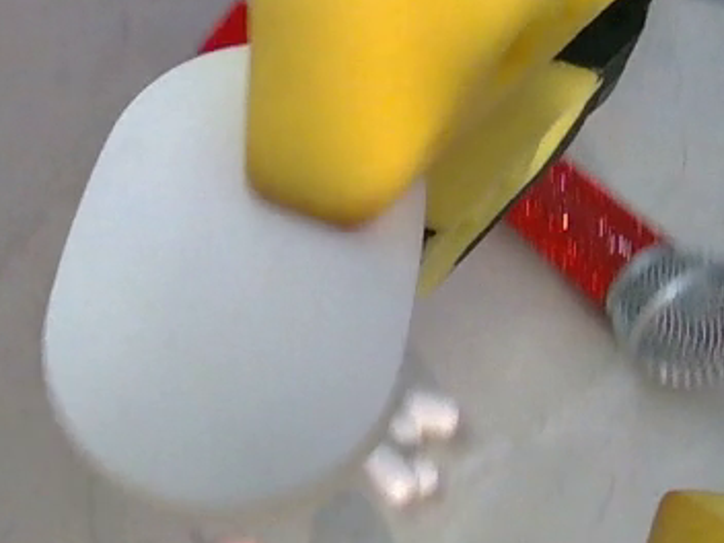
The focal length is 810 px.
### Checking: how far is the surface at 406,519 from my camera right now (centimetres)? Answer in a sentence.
The camera is separated from the surface at 406,519 by 29.2 cm.

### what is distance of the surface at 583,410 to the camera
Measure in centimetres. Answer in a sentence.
Along the camera's viewing axis, the surface at 583,410 is 33.2 cm out.

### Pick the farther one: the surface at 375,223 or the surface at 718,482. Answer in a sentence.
Of the surface at 375,223 and the surface at 718,482, the more remote from the camera is the surface at 718,482.

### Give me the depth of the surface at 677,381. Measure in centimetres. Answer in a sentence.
The camera sees the surface at 677,381 at a depth of 33.2 cm.

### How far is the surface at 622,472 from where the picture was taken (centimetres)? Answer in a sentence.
Judging by eye, the surface at 622,472 is 31.5 cm from the camera.

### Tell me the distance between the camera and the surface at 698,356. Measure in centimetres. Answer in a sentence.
The picture puts the surface at 698,356 at a depth of 32.0 cm.

